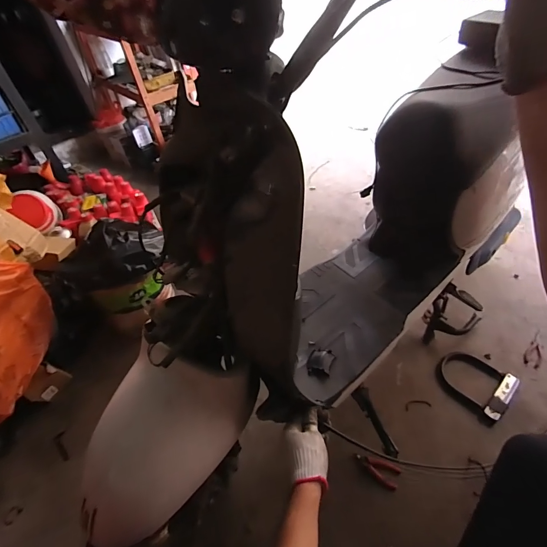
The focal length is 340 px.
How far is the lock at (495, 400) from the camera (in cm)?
106.5
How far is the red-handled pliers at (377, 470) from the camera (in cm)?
89.4
